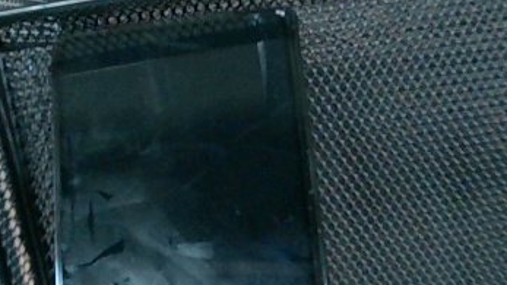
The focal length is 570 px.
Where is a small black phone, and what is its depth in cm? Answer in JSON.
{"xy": [190, 274], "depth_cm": 15.1}
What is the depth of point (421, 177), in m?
0.307
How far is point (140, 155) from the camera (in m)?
0.155
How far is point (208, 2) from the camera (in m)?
0.153
